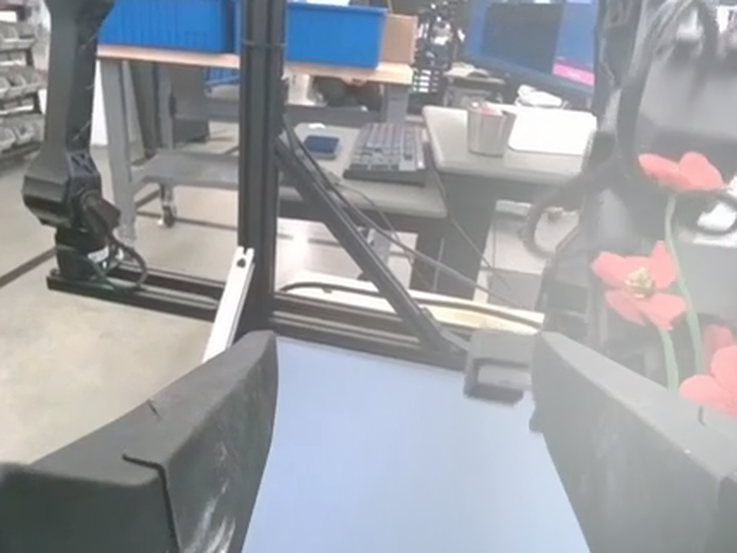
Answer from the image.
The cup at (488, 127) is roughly 2.9 in across.
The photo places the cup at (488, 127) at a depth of 37.9 in.
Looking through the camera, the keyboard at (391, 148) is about 46.0 in away.
